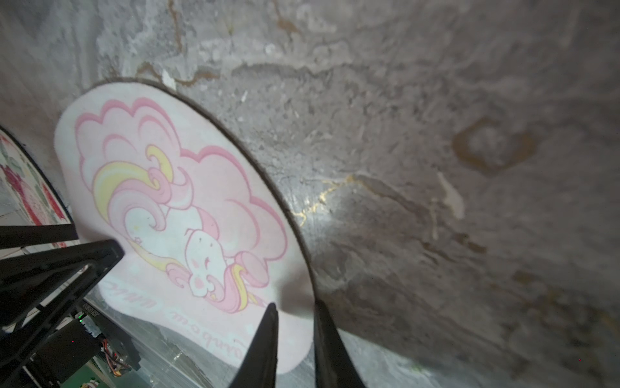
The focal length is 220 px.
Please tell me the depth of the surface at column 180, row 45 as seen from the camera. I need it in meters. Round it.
Approximately 0.08m.

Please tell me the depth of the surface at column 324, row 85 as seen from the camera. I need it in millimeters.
Maybe 60mm.

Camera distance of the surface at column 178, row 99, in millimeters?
Maybe 87mm.

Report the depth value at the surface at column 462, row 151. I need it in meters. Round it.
Its depth is about 0.05m.

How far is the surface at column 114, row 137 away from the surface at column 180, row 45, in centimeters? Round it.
Somewhere around 8cm.

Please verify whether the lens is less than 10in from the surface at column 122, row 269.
yes

